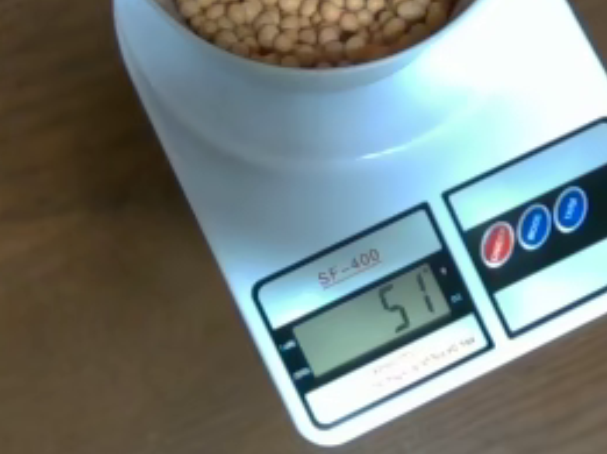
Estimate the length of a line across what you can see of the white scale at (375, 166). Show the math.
True size ≈ 15.1 cm
Edge pixels: (196, 217), (583, 34)
Apparent size = √((583 - 196)² + (217 - 34)²) = 428 px
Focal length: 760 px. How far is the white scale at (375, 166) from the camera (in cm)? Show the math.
Depth = focal length · true size / apparent size = 760 · 15.1 / 428 = 26.8 cm
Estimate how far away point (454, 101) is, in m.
0.255
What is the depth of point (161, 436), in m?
0.271
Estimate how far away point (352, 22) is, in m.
0.237
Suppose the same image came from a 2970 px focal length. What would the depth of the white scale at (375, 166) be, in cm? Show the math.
Depth = focal length · true size / apparent size = 2970 · 15.1 / 428 = 104.8 cm
